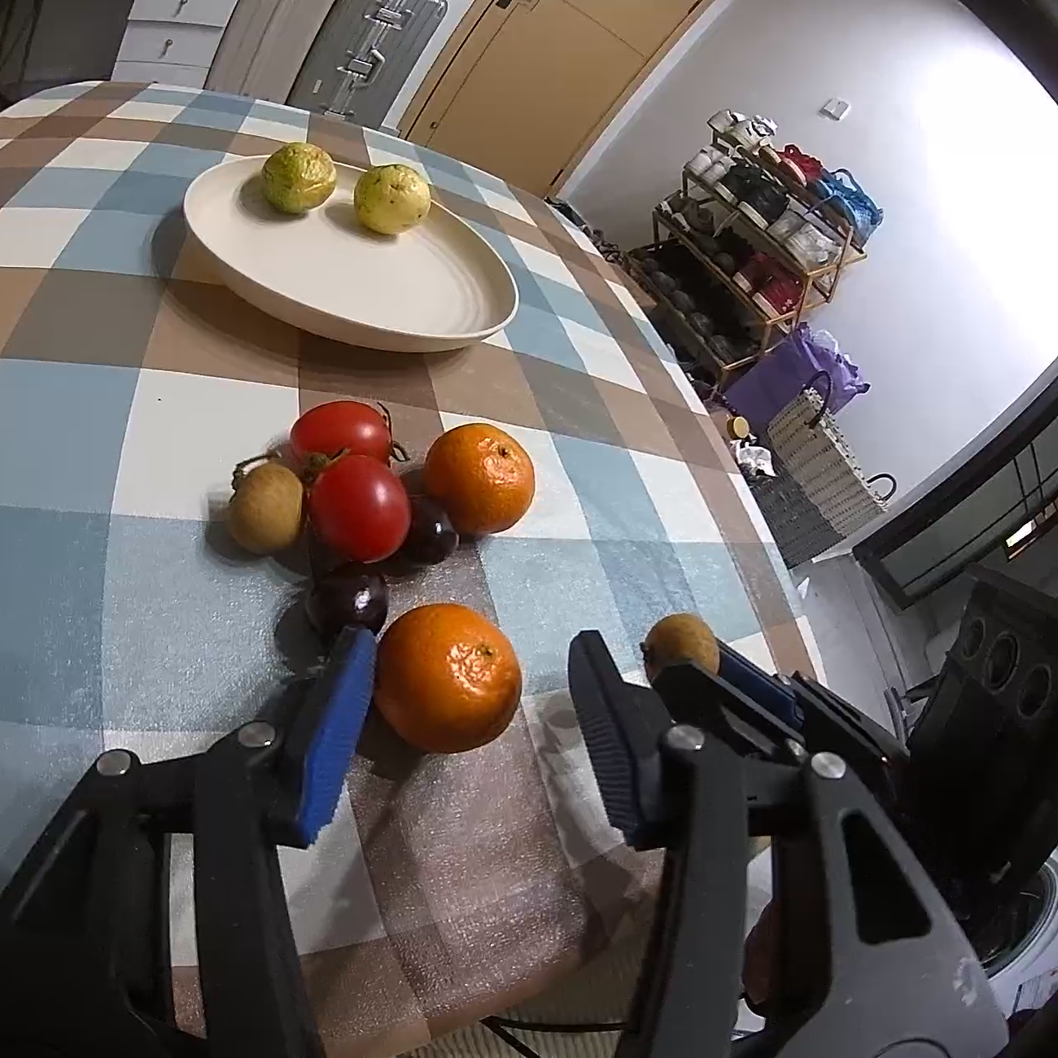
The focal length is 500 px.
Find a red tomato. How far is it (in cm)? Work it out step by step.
Position in the image: (360, 509)
Endpoints: (322, 469), (399, 546)
Span in the image = √((399 - 322)² + (546 - 469)²) = 109 px
Actual span ≈ 3.2 cm
Distance from the camera = focal length × actual span / span in the image = 500 × 3.2 / 109 = 14.7 cm
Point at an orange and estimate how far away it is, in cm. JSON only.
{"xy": [445, 666], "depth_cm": 12.3}
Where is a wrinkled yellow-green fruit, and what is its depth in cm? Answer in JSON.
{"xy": [301, 170], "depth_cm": 22.5}
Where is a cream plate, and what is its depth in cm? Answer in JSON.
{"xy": [432, 288], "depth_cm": 28.2}
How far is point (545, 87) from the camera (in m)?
1.876
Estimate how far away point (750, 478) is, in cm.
88.0
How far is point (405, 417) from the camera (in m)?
0.216
